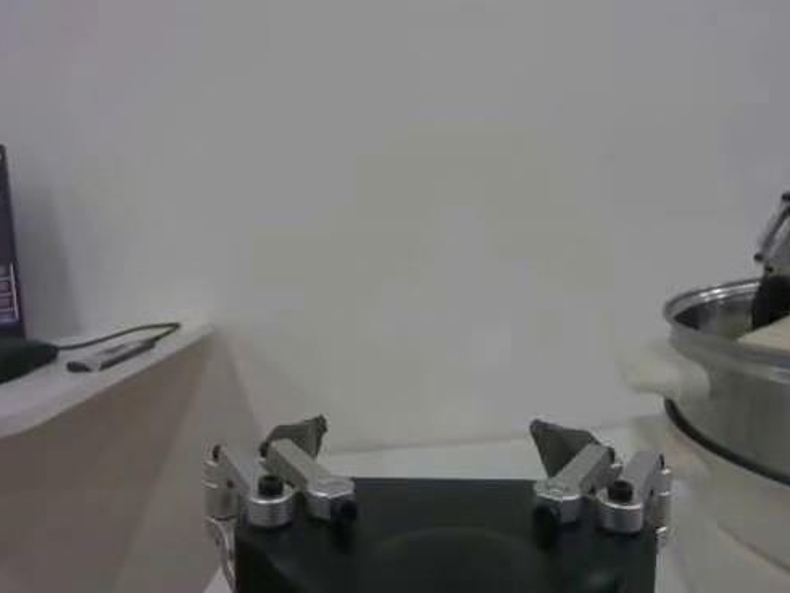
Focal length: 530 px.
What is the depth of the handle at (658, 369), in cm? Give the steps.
True size: about 5.2 cm
Opposite edges: (618, 369), (702, 369)
Size in the image = 702 - 618 = 84 px
Depth = focal length * true size / size in the image = 530 * 5.2 / 84 = 32.8 cm
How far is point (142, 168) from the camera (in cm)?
71.5
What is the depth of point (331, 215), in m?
0.698
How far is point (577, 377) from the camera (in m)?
0.695
